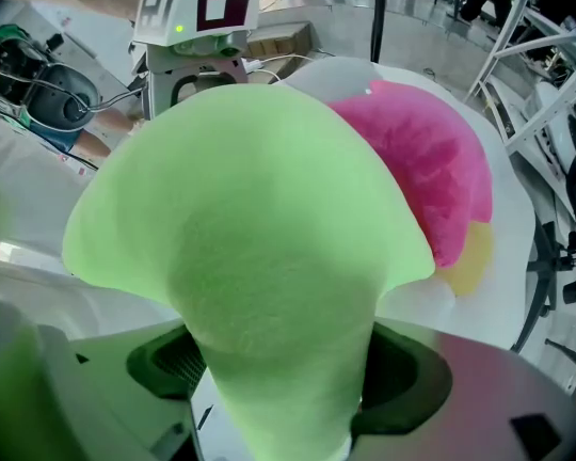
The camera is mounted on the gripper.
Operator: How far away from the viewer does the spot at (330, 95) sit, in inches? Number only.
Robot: 14.1
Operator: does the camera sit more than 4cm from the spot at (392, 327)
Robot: Yes
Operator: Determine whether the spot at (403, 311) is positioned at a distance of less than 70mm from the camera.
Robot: No
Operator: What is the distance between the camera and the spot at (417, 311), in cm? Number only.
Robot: 16.4
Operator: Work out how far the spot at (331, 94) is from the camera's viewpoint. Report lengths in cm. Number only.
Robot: 35.8
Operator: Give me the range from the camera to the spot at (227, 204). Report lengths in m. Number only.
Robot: 0.050
